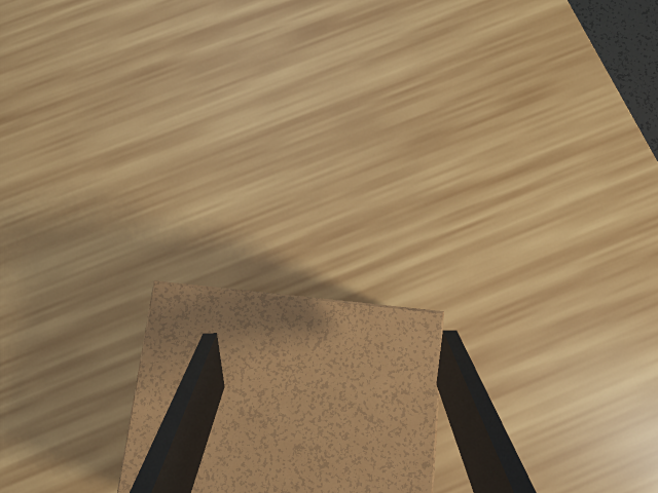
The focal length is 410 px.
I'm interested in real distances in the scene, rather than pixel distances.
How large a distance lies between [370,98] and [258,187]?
0.275ft

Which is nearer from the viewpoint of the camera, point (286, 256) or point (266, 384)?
point (266, 384)

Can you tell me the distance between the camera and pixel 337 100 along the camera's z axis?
0.788 ft

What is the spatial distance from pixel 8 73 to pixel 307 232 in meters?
0.206

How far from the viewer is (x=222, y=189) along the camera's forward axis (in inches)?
9.17

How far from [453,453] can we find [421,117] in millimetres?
182

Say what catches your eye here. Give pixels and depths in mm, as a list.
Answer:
- box [296, 391]: 131 mm

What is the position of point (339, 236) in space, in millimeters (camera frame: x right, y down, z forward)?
(6, -5, 227)

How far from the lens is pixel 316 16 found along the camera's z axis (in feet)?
0.818

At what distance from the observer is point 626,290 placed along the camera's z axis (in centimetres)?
21.9

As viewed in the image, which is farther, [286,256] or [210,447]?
[286,256]

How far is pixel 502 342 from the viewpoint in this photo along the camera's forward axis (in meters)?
0.216

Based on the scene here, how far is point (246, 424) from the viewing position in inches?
5.09

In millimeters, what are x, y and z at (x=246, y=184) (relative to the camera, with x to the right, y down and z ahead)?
(-47, -35, 233)

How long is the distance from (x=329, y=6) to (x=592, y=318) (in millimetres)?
233

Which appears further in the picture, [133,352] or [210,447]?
[133,352]

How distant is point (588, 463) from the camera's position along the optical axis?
206mm

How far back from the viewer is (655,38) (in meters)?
1.002
